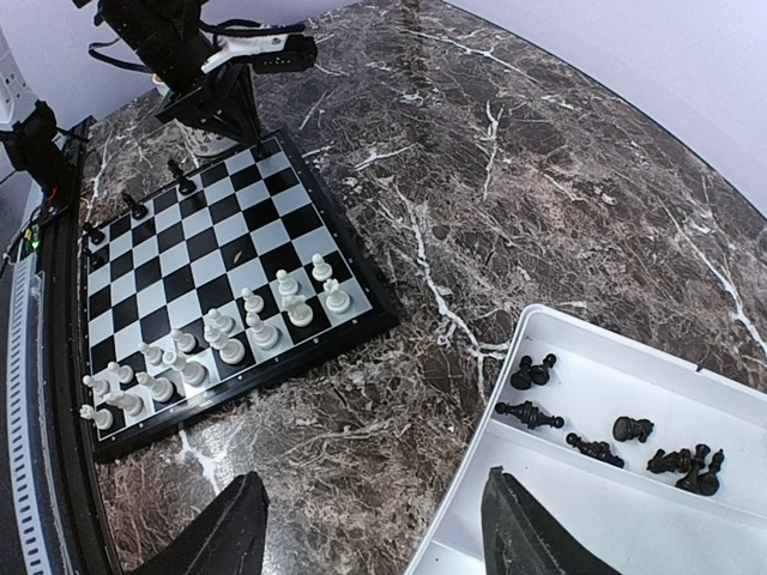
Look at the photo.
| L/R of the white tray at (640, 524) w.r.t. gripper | Right |
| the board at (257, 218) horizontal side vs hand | Left |
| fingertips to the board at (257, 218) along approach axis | 30.0 centimetres |
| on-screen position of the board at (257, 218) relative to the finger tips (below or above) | Above |
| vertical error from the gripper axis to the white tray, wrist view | 14.0 centimetres down |
